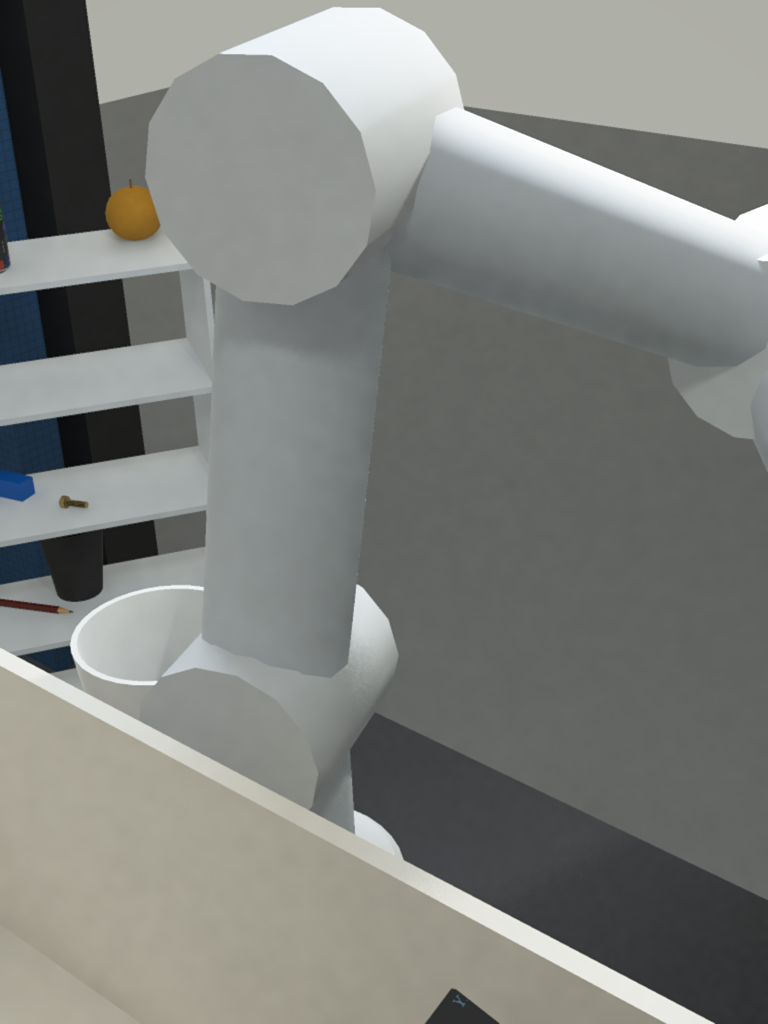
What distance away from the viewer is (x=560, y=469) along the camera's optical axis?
2.748 meters

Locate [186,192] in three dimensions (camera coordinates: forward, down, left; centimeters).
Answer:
(46.7, -10.5, 6.5)

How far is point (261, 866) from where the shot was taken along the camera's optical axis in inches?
20.05

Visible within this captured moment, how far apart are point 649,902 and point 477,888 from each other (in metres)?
0.083

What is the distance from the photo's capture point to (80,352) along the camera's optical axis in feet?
6.807

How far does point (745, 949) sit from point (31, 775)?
0.331 meters

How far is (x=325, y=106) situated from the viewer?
435 mm

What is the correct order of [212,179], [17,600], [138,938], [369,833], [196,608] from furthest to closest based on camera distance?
[17,600], [196,608], [369,833], [138,938], [212,179]

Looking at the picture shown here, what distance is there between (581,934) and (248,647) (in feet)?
0.747

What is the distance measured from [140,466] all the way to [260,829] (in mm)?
1329

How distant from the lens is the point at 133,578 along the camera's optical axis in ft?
6.035

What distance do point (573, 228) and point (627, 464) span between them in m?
2.270

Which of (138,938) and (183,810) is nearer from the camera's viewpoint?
(183,810)

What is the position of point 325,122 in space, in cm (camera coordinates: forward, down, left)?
(43.7, -12.0, 1.8)

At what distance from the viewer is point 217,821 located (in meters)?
0.516

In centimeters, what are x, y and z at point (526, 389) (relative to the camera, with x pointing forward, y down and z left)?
(309.8, -26.7, -31.0)

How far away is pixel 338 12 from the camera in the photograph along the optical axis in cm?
50.2

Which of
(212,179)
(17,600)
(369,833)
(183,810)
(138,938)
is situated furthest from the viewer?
(17,600)

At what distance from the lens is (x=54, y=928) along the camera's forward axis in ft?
2.112

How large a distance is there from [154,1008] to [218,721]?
138mm

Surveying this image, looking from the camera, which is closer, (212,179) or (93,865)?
(212,179)

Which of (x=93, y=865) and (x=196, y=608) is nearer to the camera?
(x=93, y=865)

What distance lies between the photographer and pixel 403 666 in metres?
2.175
